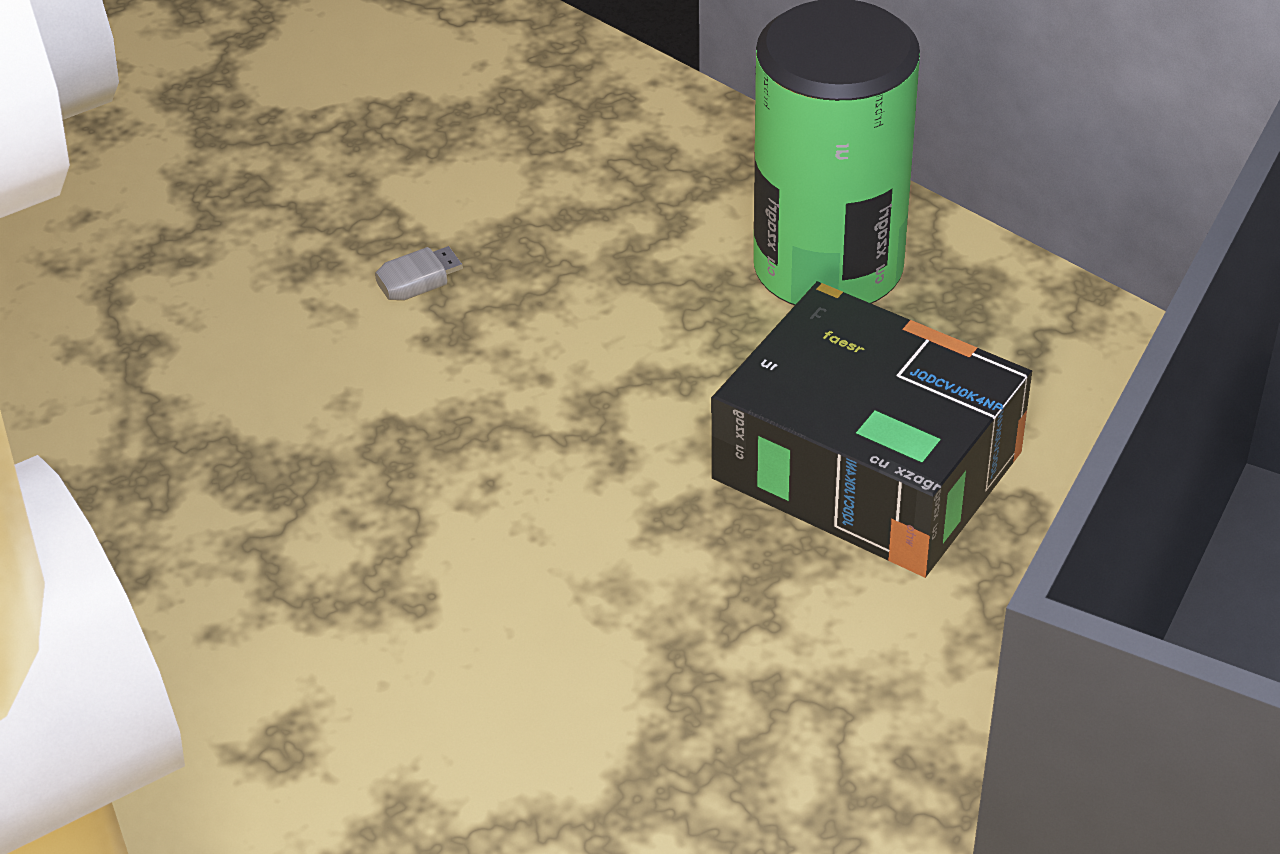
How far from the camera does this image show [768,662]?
2.845 ft

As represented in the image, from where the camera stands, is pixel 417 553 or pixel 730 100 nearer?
pixel 417 553

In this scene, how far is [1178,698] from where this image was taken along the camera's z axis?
58.9cm

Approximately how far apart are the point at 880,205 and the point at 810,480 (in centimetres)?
13.3

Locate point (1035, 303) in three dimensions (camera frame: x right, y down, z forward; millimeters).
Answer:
(171, -53, 1002)

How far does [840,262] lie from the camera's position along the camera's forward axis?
97.6 cm

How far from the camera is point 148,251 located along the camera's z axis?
3.415 ft

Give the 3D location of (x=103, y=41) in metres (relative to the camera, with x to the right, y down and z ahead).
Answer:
(-0.172, -0.124, 0.745)

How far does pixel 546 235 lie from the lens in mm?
1042

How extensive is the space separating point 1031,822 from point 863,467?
242mm

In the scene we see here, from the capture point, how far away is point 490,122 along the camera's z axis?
110.0 cm

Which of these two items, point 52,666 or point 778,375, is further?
point 778,375

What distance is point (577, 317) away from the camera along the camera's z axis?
3.291ft

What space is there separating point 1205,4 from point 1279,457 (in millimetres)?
505

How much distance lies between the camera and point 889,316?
3.047 ft

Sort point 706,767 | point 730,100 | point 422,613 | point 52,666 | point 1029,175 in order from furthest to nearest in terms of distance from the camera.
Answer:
point 1029,175 → point 730,100 → point 422,613 → point 706,767 → point 52,666

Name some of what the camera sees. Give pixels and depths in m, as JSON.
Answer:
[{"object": "box", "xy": [869, 426], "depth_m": 0.886}, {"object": "plug", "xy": [416, 273], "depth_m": 1.010}]

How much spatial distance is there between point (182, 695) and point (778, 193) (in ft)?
1.039
